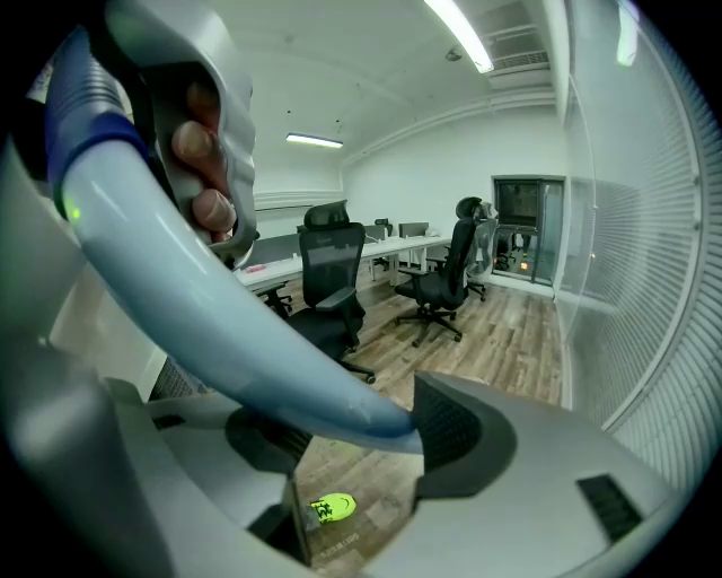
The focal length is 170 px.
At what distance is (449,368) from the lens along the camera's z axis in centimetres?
128.6

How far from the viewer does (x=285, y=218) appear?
4.732 m

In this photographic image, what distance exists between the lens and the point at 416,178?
3.209 m

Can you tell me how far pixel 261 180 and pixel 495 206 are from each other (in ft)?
17.494

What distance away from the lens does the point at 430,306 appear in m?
1.747

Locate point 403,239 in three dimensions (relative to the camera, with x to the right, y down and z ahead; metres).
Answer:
(0.674, -0.848, 2.742)

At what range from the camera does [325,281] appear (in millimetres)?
1261

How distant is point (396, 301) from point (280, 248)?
69.94 inches

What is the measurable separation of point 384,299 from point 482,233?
1767mm

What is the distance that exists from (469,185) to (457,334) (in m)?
2.716

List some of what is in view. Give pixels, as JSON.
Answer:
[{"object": "pale pole", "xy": [226, 326]}, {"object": "yellow-green shoe", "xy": [332, 509]}]

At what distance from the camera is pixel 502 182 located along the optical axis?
2372mm

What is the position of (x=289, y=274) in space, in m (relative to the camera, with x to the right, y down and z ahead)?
(-0.591, -0.127, 1.302)

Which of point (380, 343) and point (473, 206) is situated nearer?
point (473, 206)

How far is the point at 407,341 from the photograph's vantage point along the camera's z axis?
1.693 m

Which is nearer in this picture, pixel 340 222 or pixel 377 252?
pixel 340 222

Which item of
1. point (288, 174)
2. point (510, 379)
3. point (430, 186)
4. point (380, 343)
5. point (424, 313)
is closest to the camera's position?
point (510, 379)

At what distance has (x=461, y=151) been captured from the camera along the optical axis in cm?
236.0
